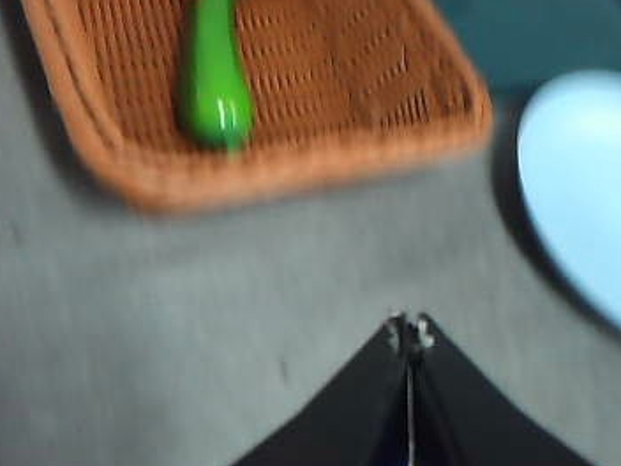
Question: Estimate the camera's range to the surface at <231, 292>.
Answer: about 36.1 cm

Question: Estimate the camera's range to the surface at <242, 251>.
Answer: about 37.3 cm

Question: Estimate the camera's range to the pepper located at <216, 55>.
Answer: about 37.8 cm

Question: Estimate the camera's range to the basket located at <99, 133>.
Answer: about 31.1 cm

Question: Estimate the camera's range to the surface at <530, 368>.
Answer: about 38.3 cm

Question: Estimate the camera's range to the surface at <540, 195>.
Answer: about 44.2 cm

